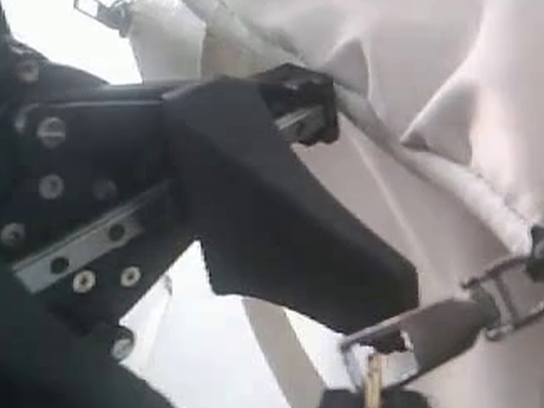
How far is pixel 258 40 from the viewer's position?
26.8 cm

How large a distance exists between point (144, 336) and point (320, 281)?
0.352 m

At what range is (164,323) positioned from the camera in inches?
19.52

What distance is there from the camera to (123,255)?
185 millimetres

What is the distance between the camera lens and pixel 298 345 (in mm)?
374

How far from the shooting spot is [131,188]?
0.607ft

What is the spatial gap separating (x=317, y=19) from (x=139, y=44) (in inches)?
4.71

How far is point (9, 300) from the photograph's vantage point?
0.147m

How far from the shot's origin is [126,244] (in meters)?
0.184

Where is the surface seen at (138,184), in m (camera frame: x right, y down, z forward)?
(-0.029, -0.004, 0.185)

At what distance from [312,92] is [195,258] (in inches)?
11.56

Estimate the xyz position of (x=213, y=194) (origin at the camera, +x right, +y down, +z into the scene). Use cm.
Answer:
(-1.2, -0.2, 17.9)

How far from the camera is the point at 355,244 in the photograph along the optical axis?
0.160 meters

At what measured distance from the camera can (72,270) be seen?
6.99 inches

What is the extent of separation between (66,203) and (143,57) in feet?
0.567

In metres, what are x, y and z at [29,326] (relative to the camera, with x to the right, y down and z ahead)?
(-0.041, 0.021, 0.146)
